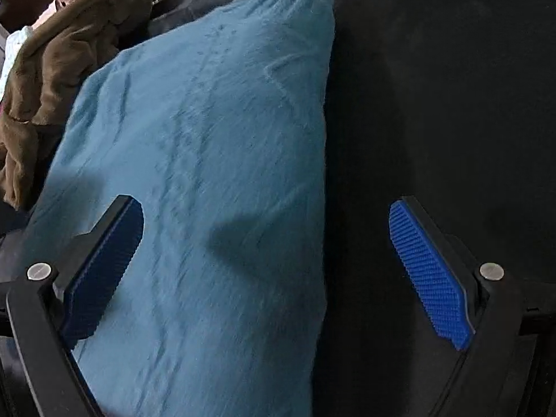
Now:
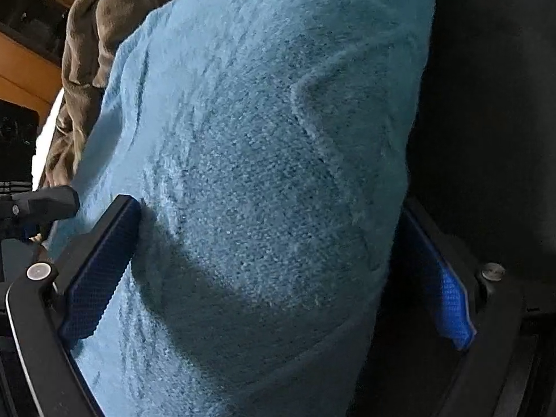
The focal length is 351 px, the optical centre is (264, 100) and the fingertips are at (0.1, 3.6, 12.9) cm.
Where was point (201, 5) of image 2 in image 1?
[175, 44]
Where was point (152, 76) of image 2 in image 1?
[133, 97]
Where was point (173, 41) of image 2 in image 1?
[151, 70]
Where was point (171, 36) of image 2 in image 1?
[148, 66]
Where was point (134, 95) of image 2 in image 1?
[114, 111]
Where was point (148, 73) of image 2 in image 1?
[128, 94]
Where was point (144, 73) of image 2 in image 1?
[125, 94]
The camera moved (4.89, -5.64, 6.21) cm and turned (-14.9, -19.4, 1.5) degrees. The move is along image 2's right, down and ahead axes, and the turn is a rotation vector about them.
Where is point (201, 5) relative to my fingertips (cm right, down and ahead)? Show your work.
Same point in image 1: (175, 44)
Lens distortion: small
With the camera's turn undone = (175, 44) rotated by (14.9, 19.4, -1.5) degrees = (292, -53)
Shift in x = 292 - 201 = 91 px
Pixels from centre = 292 - 264 = 28 px
Depth = (focal length · move right - pixels from centre · move ahead) / shift = (351 · 4.89 - 28 · 6.21) / 91 = (1716.39 - 173.88) / 91 = 1542.51 / 91 = 17.0 cm
Right of the camera ≈ -3.2 cm
Down from the camera ≈ -4.8 cm
Offset = (right, down, depth) - fingertips = (-3.2, -4.8, 17.0) - (0.1, 3.6, 12.9) = (-3.3, -8.4, 4.1) cm
Between the fingers? no
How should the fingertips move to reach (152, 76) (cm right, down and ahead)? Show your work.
Same point in image 1: (133, 97)
Lens distortion: small
With the camera's turn undone = (133, 97) rotated by (14.9, 19.4, -1.5) degrees = (255, 8)
Shift in x = 255 - 152 = 103 px
Pixels from centre = 255 - 264 = -9 px
Depth = (focal length · move right - pixels from centre · move ahead) / shift = (351 · 4.89 - (-9) · 6.21) / 103 = (1716.39 - (-55.89)) / 103 = 1772.28 / 103 = 17.2 cm
Right of the camera ≈ -5.7 cm
Down from the camera ≈ -1.2 cm
Offset = (right, down, depth) - fingertips = (-5.7, -1.2, 17.2) - (0.1, 3.6, 12.9) = (-5.8, -4.8, 4.3) cm
Between the fingers? no
